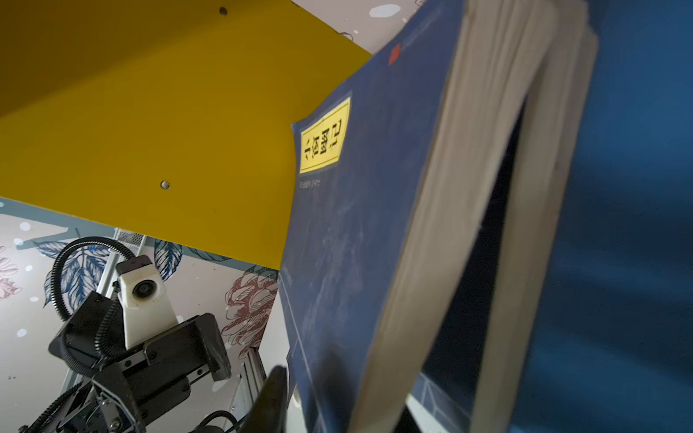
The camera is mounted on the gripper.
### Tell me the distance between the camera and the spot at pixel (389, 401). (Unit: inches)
2.7

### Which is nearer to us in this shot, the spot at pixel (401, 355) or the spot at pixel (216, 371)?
spot at pixel (401, 355)

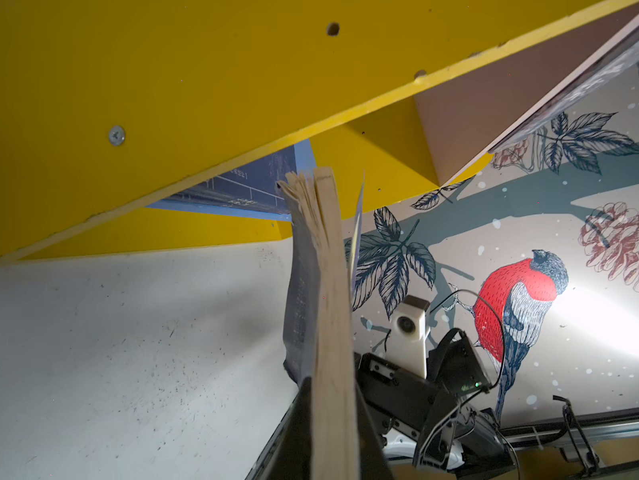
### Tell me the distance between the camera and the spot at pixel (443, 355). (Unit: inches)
14.4

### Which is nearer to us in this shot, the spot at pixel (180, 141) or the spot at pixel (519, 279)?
spot at pixel (180, 141)

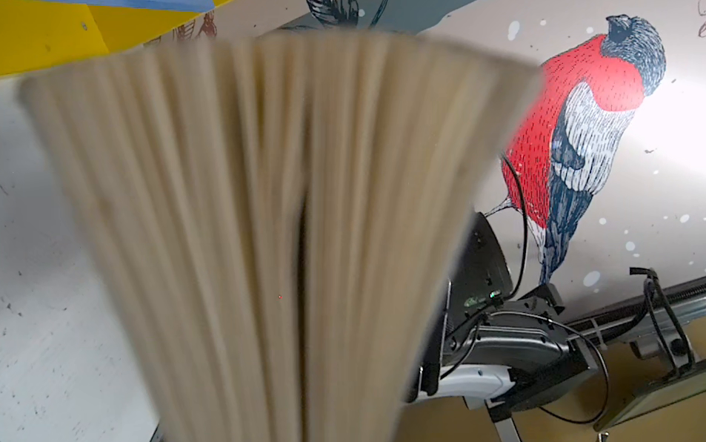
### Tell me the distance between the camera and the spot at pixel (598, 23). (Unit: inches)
27.8

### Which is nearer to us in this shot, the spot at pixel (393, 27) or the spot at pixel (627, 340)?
spot at pixel (393, 27)

